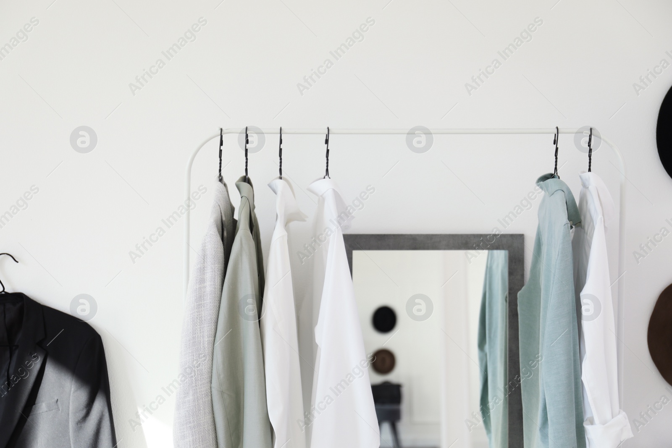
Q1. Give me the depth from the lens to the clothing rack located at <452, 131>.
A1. about 1.33 metres

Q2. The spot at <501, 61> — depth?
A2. about 1.50 metres

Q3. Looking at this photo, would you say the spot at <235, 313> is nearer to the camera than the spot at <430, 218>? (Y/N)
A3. Y

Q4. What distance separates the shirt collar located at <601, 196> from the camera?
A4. about 1.20 metres

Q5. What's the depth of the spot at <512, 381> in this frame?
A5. about 1.45 metres

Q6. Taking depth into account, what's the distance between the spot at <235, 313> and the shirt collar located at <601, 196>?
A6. about 0.82 metres

